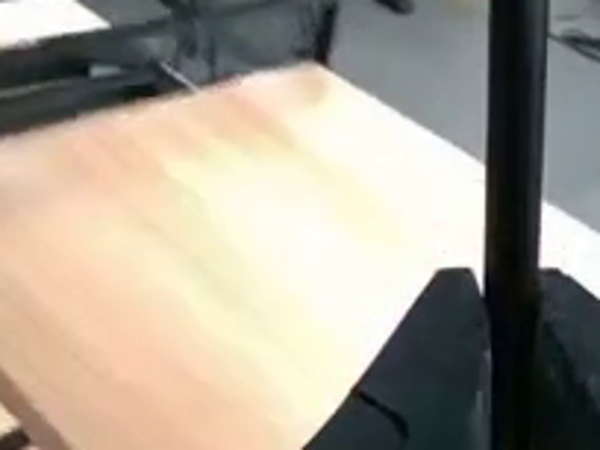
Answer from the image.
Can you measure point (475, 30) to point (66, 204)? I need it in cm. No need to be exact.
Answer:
295 cm.
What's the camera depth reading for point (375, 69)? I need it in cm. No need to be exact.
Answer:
276 cm.
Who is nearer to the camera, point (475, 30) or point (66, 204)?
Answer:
Point (66, 204).
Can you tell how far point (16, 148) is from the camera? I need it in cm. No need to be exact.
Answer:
33 cm.
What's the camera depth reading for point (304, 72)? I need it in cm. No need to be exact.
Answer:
41 cm.
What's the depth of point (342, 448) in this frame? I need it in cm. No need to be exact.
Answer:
7 cm.
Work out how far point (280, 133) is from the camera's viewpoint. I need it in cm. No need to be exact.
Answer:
37 cm.
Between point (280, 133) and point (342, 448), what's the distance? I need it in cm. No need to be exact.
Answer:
30 cm.
